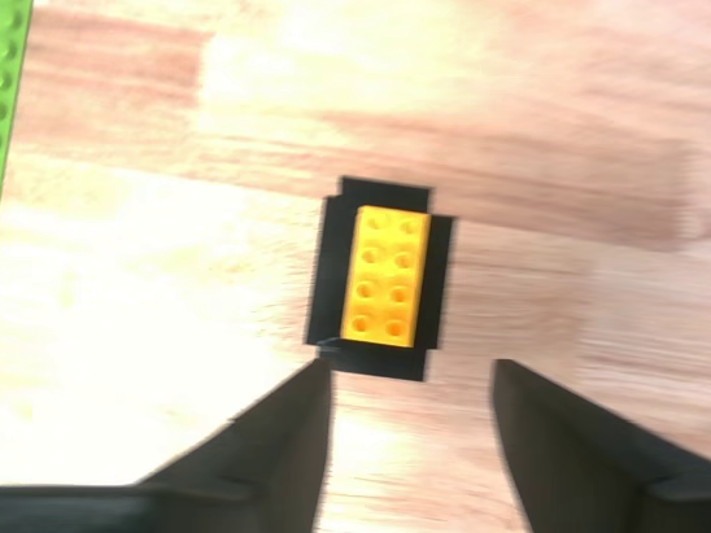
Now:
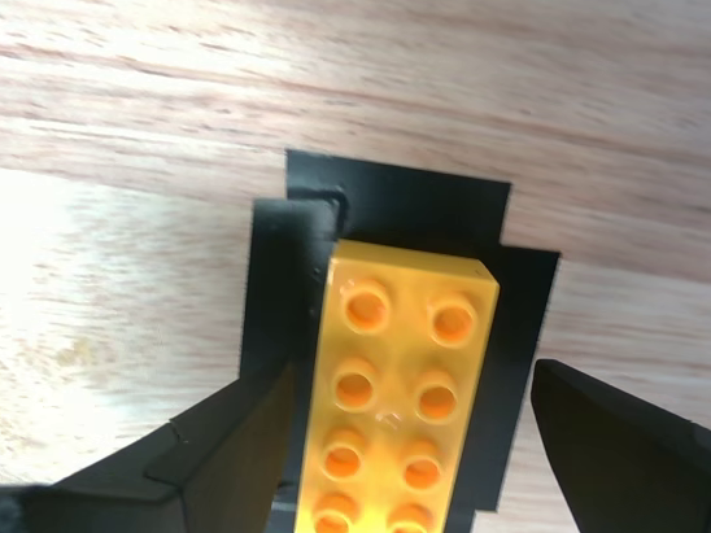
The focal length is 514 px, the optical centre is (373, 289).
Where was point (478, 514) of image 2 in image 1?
[428, 351]
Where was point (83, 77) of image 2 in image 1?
[258, 147]
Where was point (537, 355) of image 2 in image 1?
[449, 263]
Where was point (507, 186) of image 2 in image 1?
[430, 188]
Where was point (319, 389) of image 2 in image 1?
[357, 259]
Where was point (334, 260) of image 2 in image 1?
[361, 208]
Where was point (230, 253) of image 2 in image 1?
[314, 218]
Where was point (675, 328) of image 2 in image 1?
[511, 250]
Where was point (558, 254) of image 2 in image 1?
[456, 217]
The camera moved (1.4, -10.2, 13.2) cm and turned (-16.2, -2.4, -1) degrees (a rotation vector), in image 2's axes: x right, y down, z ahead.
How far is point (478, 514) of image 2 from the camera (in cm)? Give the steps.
In image 1: (428, 351)
Lens distortion: small
With the camera's turn undone = (428, 351) rotated by (16.2, 2.4, 1) degrees = (451, 206)
Parallax in y = 206 - 514 = -308 px
Pixels from centre = 206 - 289 = -83 px
Depth = (focal length × move down - pixels from centre × move ahead) / parallax = (514 × (-10.2) - (-83) × 13.2) / (-308) = (-5242.8 - (-1095.6)) / (-308) = -4147.2 / (-308) = 13.5 cm
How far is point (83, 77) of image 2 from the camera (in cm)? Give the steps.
In image 1: (258, 147)
Lens distortion: small
With the camera's turn undone = (258, 147) rotated by (16.2, 2.4, 1) degrees = (271, -28)
Parallax in x = 271 - 83 = 188 px
Pixels from centre = 271 - 373 = -102 px
Depth = (focal length × move right - pixels from centre × move ahead) / parallax = (514 × 1.4 - (-102) × 13.2) / 188 = (719.6 - (-1346.4)) / 188 = 2066 / 188 = 11.0 cm
